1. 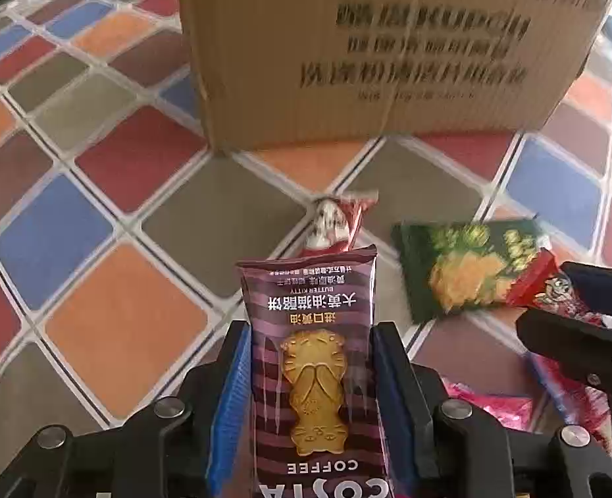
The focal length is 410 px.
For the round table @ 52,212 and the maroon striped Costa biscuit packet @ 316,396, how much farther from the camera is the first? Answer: Roughly 9.2 centimeters
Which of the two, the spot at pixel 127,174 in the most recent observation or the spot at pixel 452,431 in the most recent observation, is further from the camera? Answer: The spot at pixel 127,174 in the most recent observation
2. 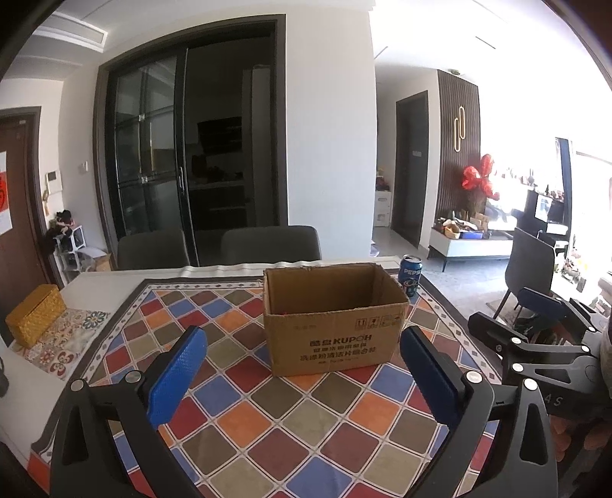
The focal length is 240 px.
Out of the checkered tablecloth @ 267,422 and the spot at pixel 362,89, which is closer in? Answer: The checkered tablecloth @ 267,422
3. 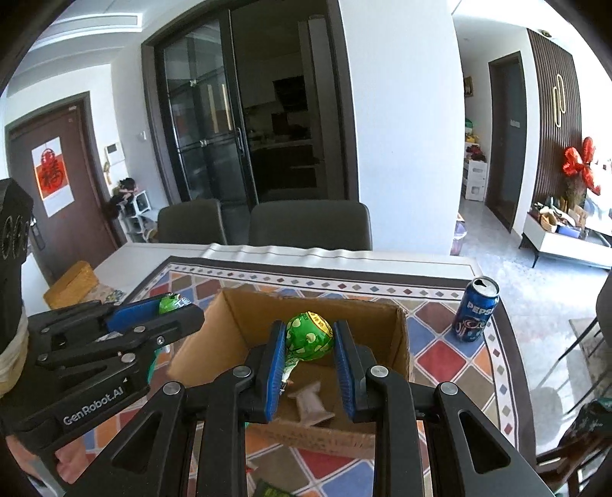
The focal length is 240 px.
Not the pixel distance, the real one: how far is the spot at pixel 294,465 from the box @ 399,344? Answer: Roughly 20.7 centimeters
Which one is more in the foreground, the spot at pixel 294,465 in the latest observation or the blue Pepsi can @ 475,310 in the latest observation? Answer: The spot at pixel 294,465 in the latest observation
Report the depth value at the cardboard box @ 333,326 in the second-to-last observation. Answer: Roughly 34.0 centimeters
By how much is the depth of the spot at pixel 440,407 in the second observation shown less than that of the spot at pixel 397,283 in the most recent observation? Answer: 42.5 centimeters
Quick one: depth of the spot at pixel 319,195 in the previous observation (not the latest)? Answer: Roughly 147.9 centimeters
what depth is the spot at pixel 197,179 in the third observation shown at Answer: Roughly 166.0 centimeters
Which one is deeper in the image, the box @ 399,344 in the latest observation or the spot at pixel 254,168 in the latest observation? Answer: The spot at pixel 254,168 in the latest observation
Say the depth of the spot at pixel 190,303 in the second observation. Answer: Roughly 59.4 centimeters
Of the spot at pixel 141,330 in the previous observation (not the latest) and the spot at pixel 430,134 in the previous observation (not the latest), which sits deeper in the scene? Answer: The spot at pixel 430,134 in the previous observation (not the latest)
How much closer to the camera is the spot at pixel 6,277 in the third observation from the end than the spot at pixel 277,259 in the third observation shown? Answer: 44.3 centimeters
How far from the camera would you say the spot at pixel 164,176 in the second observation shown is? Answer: Roughly 143.4 centimeters
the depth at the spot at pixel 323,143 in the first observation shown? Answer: Roughly 23.2 centimeters
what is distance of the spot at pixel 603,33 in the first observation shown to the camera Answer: Roughly 34.6 centimeters
